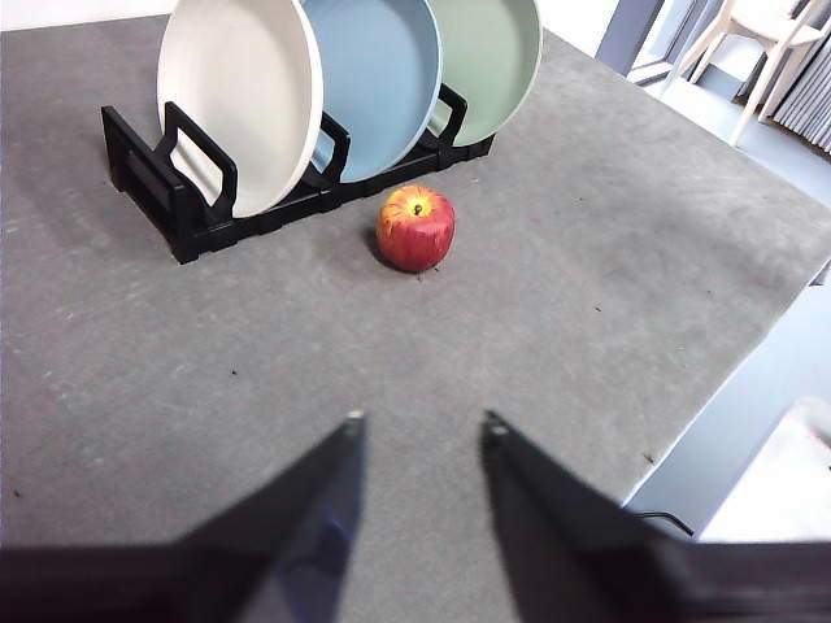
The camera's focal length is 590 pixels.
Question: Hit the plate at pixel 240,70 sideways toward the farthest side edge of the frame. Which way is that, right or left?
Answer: right

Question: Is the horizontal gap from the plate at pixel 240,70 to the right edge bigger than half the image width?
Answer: yes

